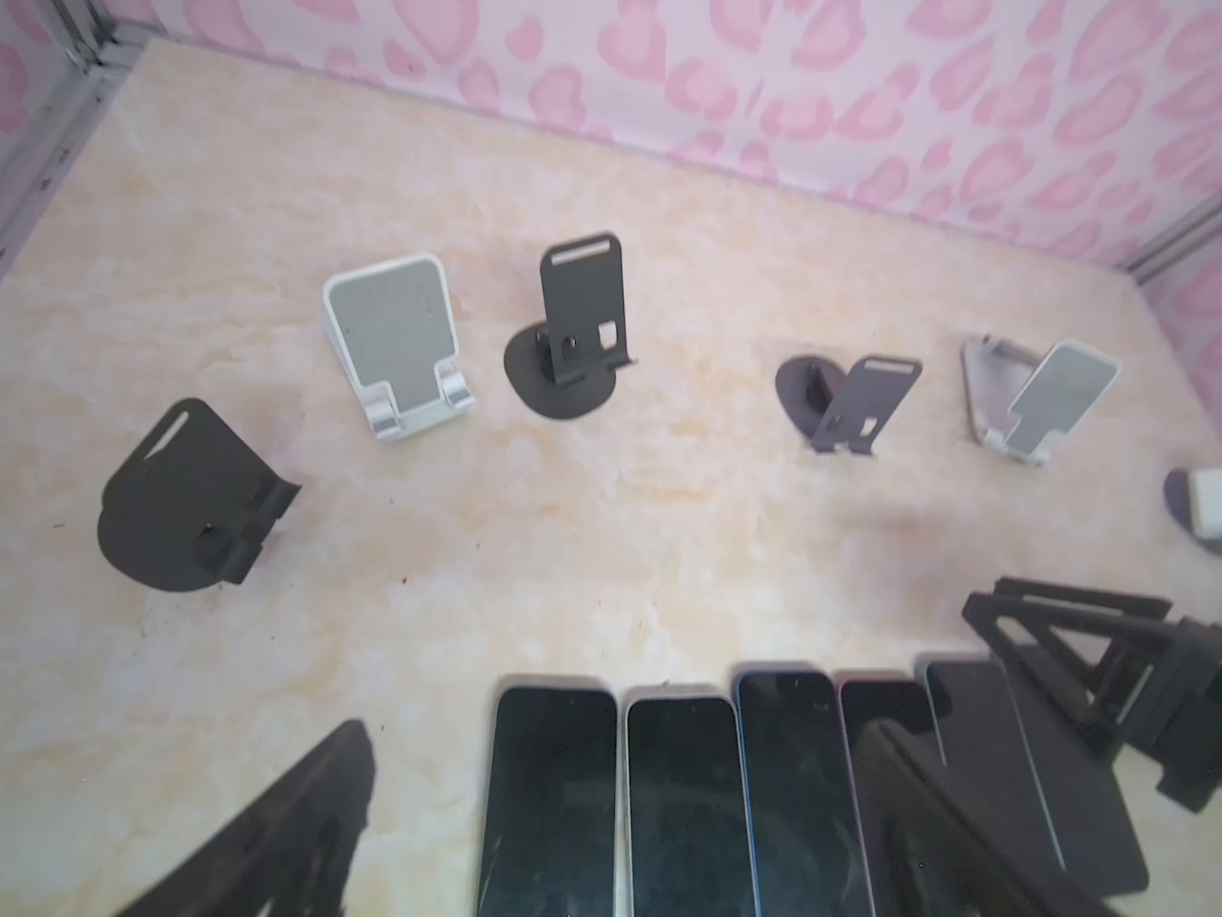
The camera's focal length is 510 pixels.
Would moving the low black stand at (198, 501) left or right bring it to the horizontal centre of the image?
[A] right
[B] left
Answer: [A]
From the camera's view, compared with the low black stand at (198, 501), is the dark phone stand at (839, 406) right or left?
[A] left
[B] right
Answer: [B]
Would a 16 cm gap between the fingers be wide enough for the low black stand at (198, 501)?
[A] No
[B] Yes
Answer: [B]
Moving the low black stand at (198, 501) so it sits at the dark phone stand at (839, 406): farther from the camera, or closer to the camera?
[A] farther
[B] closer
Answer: [A]
